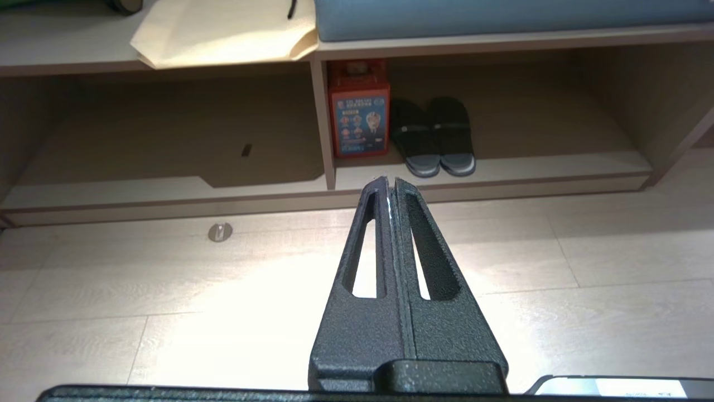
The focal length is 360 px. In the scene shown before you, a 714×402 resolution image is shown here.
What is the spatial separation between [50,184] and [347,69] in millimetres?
785

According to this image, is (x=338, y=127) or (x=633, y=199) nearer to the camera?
(x=338, y=127)

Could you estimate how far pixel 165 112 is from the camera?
1.042 metres

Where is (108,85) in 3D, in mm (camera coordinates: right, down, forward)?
(-781, -377, 1127)

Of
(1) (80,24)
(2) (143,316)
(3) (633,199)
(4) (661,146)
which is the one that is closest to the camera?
(1) (80,24)

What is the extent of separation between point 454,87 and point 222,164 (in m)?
0.701

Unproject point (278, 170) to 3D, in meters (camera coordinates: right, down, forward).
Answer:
(-0.198, -0.090, 0.902)

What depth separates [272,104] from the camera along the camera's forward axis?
41.50 inches

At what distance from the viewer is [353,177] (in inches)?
34.90

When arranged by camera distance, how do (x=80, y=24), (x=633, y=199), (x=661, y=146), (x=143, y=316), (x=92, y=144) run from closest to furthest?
1. (x=80, y=24)
2. (x=143, y=316)
3. (x=661, y=146)
4. (x=633, y=199)
5. (x=92, y=144)

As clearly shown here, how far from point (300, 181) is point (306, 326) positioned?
0.339m

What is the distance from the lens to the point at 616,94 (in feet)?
3.220

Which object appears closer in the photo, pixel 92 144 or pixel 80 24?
pixel 80 24

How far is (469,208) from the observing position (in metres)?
0.909

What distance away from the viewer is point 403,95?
3.487 ft

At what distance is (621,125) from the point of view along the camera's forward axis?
96.4cm

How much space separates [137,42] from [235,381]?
602 mm

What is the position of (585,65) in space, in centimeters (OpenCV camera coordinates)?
(68.9, -42.7, 108.9)

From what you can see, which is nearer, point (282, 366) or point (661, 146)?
point (282, 366)

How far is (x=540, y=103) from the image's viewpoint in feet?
3.386

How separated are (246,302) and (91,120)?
2.442 feet

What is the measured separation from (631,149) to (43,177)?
58.62 inches

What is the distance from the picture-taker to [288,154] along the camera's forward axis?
93.2 centimetres
